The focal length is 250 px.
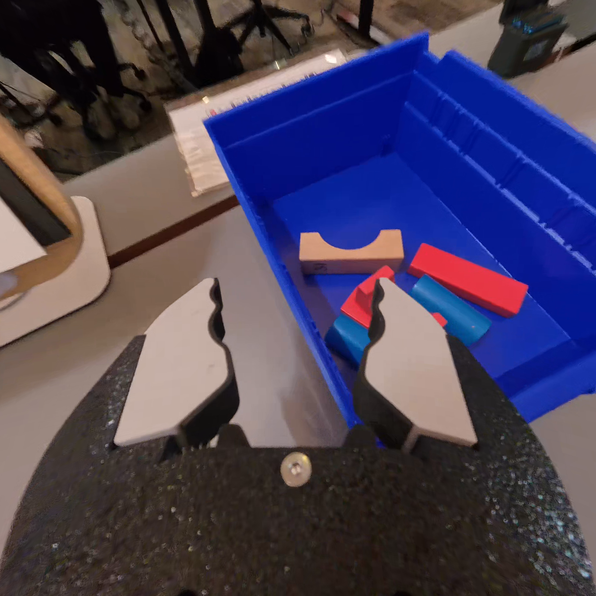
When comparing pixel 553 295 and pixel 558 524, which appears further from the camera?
pixel 553 295

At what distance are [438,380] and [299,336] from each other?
0.17 metres

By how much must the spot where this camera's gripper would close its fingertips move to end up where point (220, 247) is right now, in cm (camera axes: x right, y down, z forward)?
(-8.7, -4.6, 13.6)

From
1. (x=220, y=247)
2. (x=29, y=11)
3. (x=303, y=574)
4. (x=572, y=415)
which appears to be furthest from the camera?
(x=29, y=11)

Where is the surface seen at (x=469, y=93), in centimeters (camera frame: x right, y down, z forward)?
(14.0, -16.7, 20.4)

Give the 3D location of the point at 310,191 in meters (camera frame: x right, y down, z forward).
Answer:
(0.015, -0.124, 0.292)

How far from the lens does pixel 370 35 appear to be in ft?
5.56

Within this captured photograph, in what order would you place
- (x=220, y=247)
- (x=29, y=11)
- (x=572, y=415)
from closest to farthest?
(x=572, y=415) → (x=220, y=247) → (x=29, y=11)

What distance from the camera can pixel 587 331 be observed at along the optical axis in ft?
0.63

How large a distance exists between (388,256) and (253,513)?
0.679ft

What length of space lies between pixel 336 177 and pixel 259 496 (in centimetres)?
31.3

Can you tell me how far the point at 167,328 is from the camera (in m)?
0.09

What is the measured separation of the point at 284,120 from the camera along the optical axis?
0.23m

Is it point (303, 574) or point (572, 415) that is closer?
point (303, 574)

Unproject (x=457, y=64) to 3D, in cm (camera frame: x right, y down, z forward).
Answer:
(13.0, -19.1, 20.4)

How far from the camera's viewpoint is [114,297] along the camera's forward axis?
0.27m

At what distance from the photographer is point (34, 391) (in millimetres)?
237

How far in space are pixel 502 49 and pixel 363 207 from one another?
350 mm

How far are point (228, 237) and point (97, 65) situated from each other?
185.1 centimetres

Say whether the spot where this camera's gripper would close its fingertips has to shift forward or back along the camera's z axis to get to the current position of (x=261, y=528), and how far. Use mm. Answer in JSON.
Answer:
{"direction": "back", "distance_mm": 101}

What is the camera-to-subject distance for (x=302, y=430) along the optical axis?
0.20 m

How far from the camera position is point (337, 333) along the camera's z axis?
19.9 centimetres

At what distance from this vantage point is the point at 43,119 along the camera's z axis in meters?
1.65

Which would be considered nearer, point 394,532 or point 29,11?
point 394,532

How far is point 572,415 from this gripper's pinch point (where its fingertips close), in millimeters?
234

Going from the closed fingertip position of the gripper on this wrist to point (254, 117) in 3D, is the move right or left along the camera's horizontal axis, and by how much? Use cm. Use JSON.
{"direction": "left", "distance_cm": 3.7}

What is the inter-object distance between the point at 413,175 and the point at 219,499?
33.3 centimetres
